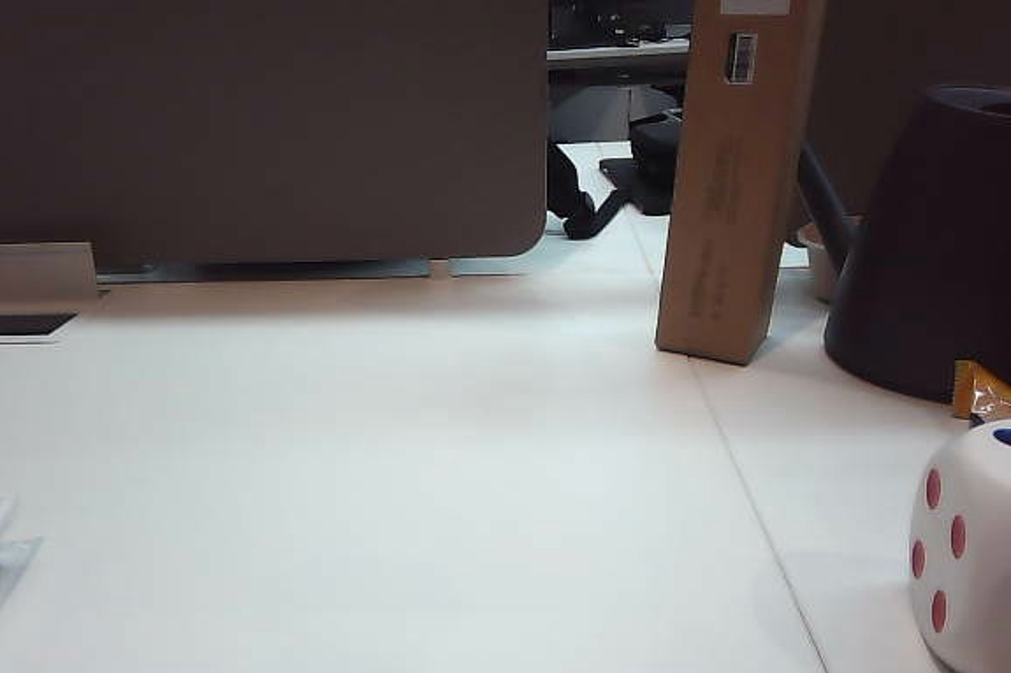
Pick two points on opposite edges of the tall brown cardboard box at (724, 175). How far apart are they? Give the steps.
True span: about 7.8 cm
Opposite edges: (676, 170), (796, 184)
Apparent span = sqrt((796 - 676)^2 + (184 - 170)^2) = 121 px
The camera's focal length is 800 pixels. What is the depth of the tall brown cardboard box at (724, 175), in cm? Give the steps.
Depth = focal length * true span / apparent span = 800 * 7.8 / 121 = 51.6 cm
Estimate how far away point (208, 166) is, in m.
0.72
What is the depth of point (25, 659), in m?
0.34
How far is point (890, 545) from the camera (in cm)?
38.0
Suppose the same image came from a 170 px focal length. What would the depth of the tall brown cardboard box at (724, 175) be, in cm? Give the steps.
Depth = focal length * true span / apparent span = 170 * 7.8 / 121 = 11.0 cm
